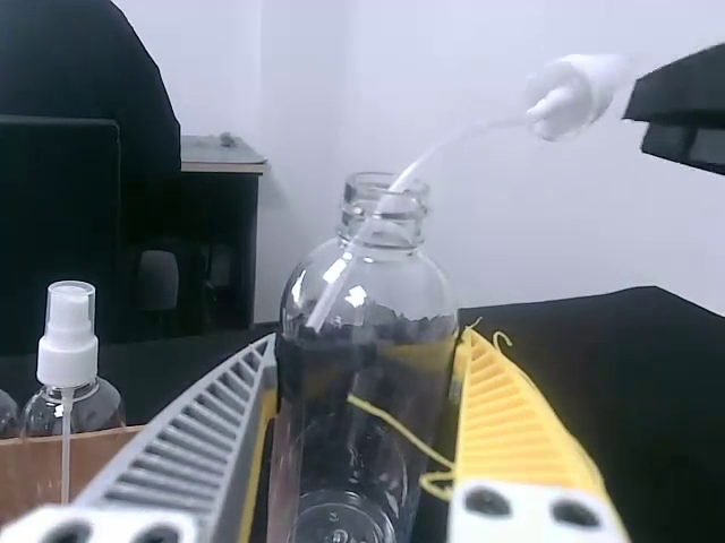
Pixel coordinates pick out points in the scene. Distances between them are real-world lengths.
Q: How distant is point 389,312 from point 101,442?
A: 7.6 inches
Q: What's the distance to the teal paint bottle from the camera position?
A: not in the image
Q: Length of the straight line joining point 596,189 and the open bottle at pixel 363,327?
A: 36.1 inches
